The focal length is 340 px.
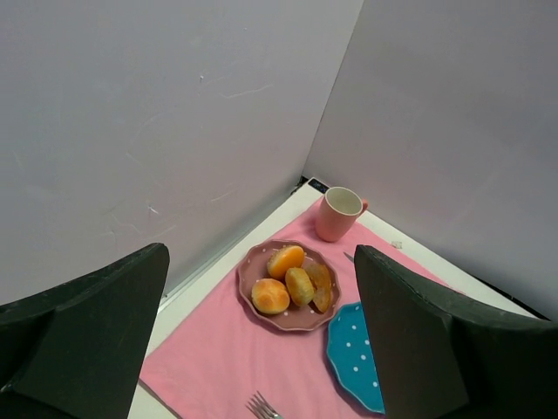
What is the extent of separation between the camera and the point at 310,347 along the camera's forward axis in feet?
1.878

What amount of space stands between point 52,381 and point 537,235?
2.809 feet

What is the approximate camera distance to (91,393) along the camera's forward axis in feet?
0.291

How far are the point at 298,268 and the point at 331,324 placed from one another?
112 millimetres

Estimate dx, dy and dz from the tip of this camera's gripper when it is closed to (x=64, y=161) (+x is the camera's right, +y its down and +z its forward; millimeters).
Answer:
(-183, -63, 158)

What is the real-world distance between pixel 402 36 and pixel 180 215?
1.693 feet

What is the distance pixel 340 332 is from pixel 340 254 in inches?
7.14

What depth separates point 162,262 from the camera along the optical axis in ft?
0.474

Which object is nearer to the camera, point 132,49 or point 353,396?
point 132,49

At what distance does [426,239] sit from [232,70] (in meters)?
0.631

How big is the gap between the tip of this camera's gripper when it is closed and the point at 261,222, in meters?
0.630

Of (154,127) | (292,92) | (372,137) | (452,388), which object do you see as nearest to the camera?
(452,388)

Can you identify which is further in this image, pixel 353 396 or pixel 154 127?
pixel 353 396

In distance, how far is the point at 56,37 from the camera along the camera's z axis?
24.6 cm

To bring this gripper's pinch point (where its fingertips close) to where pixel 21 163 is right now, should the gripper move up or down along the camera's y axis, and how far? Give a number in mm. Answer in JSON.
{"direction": "up", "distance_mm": 57}

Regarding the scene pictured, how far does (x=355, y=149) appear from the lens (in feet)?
2.618

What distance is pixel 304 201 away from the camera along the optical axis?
82.9 centimetres

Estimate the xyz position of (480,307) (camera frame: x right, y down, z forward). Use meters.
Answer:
(0.050, 0.023, 0.081)

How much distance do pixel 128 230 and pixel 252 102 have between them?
0.831ft

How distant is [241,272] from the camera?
626mm

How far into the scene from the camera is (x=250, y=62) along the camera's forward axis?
45.2cm

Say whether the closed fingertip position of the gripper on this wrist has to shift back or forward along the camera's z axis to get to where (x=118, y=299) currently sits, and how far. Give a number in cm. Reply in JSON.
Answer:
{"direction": "back", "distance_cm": 4.6}

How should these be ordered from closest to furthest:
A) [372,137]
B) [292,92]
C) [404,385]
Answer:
1. [404,385]
2. [292,92]
3. [372,137]

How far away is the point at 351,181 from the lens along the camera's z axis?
0.848 meters

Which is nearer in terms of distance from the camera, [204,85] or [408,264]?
[204,85]

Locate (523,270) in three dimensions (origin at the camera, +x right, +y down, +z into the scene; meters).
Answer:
(0.554, 0.126, 0.747)

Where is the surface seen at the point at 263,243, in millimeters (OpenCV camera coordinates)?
(-17, 60, 682)
